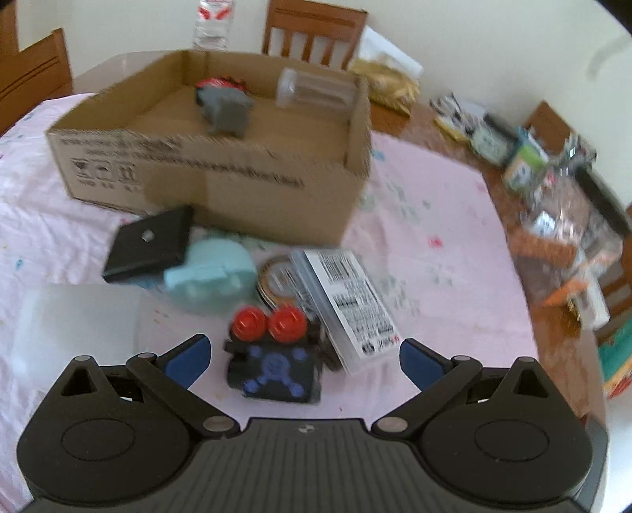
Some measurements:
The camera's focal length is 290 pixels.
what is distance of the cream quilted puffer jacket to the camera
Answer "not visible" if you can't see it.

not visible

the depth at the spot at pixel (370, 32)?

361 mm.

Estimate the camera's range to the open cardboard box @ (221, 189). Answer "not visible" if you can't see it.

179 mm.

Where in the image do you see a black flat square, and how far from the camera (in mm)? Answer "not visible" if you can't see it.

(151, 244), 171 mm

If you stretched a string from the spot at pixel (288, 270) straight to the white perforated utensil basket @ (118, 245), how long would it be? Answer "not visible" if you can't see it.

not visible

